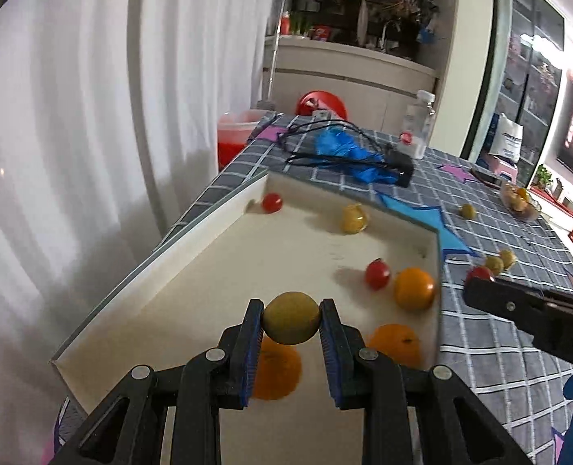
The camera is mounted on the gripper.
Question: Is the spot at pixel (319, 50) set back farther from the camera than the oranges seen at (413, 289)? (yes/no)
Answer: Yes

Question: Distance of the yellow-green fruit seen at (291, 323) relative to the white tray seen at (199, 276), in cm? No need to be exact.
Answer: About 12 cm

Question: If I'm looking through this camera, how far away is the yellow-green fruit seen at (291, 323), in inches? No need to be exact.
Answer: About 4 in

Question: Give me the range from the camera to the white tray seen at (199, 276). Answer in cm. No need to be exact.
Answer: About 20 cm

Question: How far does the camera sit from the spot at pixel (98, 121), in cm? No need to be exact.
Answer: About 37 cm

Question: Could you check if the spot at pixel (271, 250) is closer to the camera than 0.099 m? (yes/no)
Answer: No

